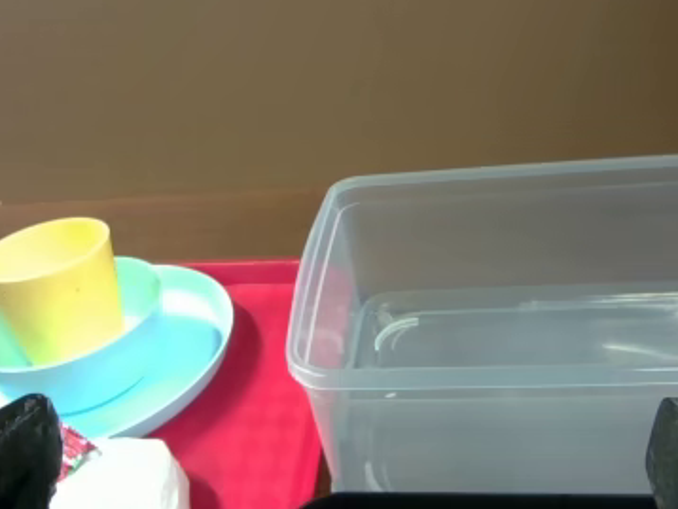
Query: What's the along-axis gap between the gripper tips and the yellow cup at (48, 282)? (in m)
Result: Roughly 0.214 m.
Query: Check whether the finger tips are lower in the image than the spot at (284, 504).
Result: No.
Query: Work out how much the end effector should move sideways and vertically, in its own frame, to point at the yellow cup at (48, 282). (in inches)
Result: Shift 6.7 in left and 4.3 in down.
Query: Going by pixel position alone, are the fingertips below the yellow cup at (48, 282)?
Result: Yes.
